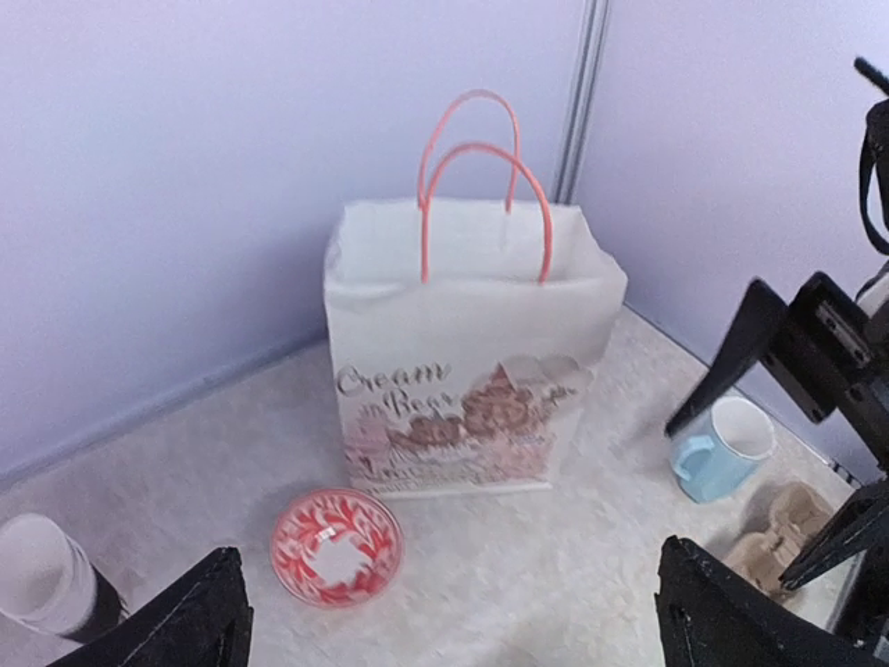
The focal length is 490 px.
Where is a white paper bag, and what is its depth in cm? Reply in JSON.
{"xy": [464, 367], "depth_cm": 35.8}
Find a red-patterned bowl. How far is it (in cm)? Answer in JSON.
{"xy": [338, 542], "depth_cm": 42.8}
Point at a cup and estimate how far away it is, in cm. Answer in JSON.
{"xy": [720, 450], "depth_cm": 43.1}
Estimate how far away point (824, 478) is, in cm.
51.8
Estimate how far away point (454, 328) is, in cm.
33.4
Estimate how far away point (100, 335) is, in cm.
45.8
